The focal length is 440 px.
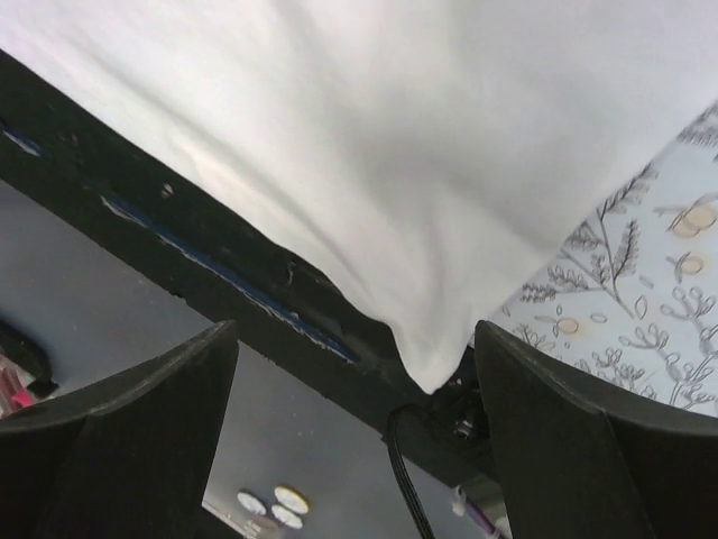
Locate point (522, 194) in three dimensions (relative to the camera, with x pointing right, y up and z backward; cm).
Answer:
(6.5, 3.2, -17.7)

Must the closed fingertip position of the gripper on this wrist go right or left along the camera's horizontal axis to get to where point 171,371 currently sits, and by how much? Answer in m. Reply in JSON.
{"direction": "left", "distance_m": 0.040}

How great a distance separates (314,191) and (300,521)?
0.432 metres

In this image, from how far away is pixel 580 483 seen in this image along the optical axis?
0.077 metres

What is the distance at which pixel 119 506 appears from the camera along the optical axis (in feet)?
0.250

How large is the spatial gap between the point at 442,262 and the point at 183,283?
0.202 meters

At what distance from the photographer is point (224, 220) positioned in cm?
26.6

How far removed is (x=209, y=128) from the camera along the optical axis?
22.5 centimetres

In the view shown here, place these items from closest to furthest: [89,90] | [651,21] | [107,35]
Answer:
1. [651,21]
2. [107,35]
3. [89,90]

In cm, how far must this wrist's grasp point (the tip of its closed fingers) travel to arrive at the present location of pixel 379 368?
13.8

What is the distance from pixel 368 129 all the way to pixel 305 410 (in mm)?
241

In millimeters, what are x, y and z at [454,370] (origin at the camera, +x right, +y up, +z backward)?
(53, -53, -246)

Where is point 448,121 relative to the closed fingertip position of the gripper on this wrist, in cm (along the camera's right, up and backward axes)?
(3.6, 7.9, -2.4)

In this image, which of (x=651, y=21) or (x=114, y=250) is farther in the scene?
(x=114, y=250)

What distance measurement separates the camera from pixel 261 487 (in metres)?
0.495

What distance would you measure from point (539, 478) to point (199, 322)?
0.300m

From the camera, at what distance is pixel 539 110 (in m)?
0.157

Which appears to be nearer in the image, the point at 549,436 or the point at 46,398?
the point at 549,436

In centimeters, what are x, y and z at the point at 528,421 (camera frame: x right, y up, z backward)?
(3.9, -3.4, -10.0)

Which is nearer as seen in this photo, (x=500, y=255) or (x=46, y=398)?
(x=500, y=255)

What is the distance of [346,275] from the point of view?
0.236 metres

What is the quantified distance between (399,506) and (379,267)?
253 mm

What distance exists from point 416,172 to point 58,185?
11.03 inches

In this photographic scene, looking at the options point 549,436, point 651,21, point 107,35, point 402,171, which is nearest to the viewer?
point 549,436

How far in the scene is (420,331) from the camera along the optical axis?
24.1 centimetres

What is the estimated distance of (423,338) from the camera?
0.242m

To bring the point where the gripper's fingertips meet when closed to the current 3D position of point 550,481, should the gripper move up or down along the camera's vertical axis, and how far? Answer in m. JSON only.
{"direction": "down", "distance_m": 0.023}
